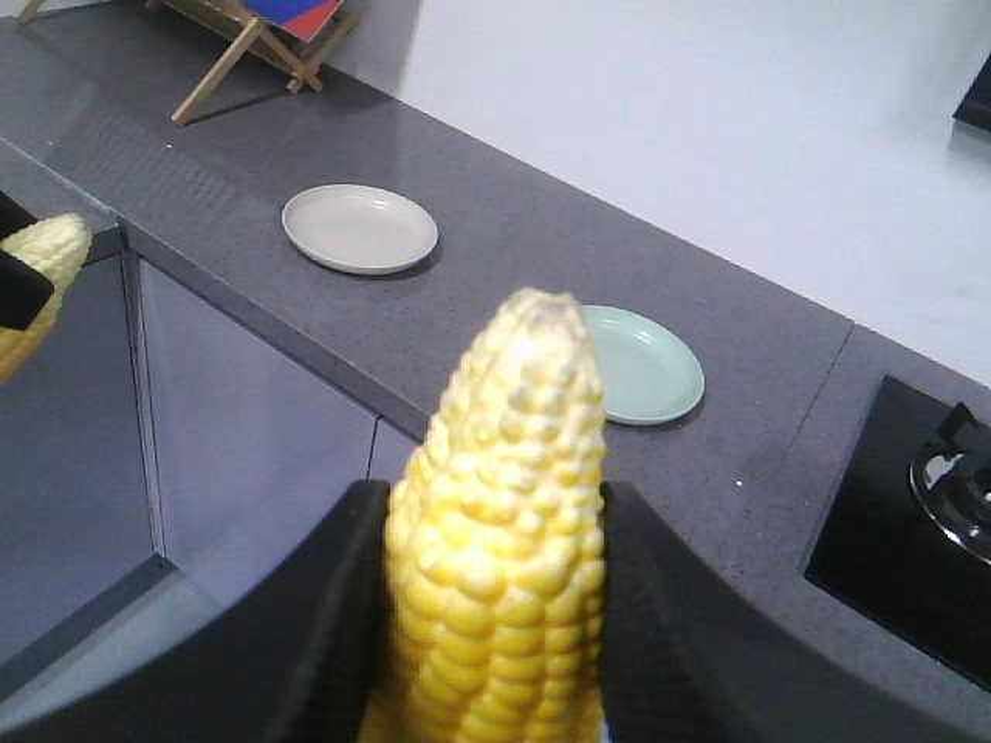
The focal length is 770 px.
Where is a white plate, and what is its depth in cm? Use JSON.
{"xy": [366, 231], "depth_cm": 101.2}
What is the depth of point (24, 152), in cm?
100.5
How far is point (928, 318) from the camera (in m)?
1.046
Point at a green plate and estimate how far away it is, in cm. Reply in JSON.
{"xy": [652, 372], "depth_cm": 90.4}
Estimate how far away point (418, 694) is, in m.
0.103
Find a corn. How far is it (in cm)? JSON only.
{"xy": [493, 530], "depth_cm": 10.1}
